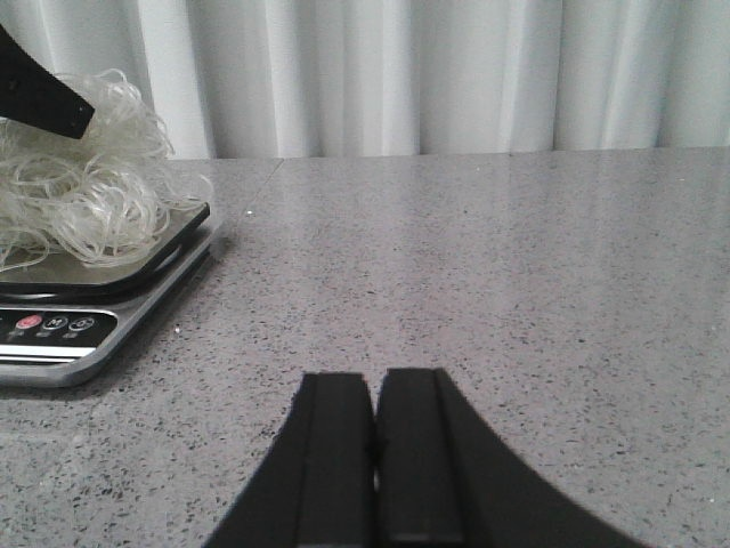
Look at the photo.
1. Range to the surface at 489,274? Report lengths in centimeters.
37.9 cm.
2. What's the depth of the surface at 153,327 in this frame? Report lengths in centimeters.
33.2 cm.
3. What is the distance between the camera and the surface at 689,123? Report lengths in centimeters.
67.1 cm.
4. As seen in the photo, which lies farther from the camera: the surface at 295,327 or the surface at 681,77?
The surface at 681,77.
